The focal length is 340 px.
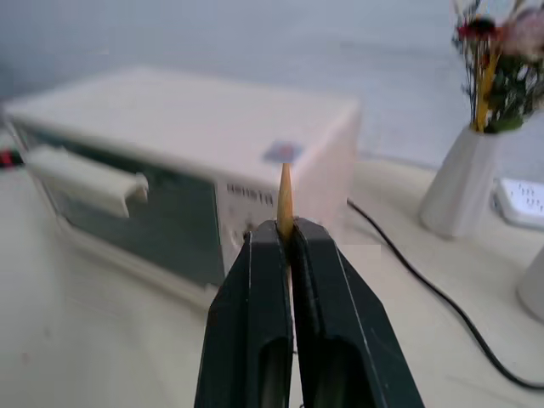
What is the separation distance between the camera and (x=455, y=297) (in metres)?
0.374

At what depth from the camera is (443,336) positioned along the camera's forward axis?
33.6 cm

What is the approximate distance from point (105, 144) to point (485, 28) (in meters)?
0.374

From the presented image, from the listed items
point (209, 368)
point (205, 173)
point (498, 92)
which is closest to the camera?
point (209, 368)

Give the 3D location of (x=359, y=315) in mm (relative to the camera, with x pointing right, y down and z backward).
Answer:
(17, 21, -62)

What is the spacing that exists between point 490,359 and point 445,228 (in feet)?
0.596

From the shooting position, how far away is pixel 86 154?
0.990ft

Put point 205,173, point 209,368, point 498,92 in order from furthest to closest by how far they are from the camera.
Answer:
point 498,92 > point 205,173 > point 209,368

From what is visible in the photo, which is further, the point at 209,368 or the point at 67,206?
the point at 67,206

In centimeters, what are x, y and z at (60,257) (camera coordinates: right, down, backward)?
(-26.6, 7.3, -43.4)

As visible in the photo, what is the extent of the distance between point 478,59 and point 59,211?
506mm

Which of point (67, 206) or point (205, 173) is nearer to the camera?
point (205, 173)

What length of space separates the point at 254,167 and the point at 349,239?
25.0 cm

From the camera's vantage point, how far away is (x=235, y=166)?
24.4cm

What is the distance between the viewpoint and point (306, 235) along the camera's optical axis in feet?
0.265

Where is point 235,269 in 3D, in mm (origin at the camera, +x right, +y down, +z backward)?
(-7, 15, -74)

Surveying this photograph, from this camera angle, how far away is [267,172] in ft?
0.777

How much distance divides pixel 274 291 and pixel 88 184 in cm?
25.6

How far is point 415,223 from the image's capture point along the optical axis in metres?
0.473

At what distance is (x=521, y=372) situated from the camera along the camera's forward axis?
1.005ft

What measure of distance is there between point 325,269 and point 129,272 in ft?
1.280

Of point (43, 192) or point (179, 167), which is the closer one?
point (179, 167)

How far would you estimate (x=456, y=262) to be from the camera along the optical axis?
0.416 meters
